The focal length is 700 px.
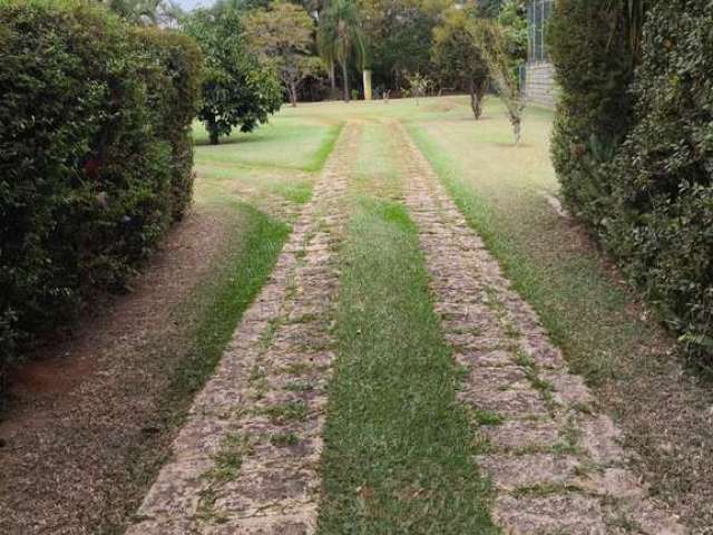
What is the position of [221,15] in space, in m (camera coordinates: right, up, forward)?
(-3.76, 7.01, 19.38)

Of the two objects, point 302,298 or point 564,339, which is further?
point 302,298

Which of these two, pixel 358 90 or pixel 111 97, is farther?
pixel 358 90

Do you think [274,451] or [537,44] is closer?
[274,451]

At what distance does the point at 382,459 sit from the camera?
3137 mm

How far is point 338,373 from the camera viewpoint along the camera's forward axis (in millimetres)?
4066

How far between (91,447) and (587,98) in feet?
16.4

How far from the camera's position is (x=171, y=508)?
2867mm

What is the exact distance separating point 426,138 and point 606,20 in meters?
12.8

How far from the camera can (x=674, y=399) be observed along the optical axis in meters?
3.66

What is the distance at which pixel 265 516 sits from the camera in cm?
279

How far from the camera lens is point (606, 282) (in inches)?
223

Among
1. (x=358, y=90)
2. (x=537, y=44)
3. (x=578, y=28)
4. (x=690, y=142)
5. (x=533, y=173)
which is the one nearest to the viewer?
(x=690, y=142)

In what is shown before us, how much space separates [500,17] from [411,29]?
13729mm

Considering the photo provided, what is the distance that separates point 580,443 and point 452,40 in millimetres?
23845

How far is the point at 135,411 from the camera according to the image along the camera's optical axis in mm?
3740

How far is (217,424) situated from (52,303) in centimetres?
148

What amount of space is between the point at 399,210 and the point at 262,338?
4.55 meters

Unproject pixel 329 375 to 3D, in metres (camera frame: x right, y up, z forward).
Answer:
(-0.16, -0.63, 4.07)

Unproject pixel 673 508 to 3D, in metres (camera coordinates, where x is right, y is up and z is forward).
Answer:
(1.25, -0.95, 2.76)

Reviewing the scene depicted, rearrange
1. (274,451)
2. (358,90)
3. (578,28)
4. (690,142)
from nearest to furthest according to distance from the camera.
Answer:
(274,451) → (690,142) → (578,28) → (358,90)

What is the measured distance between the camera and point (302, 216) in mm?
8719

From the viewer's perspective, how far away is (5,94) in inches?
136
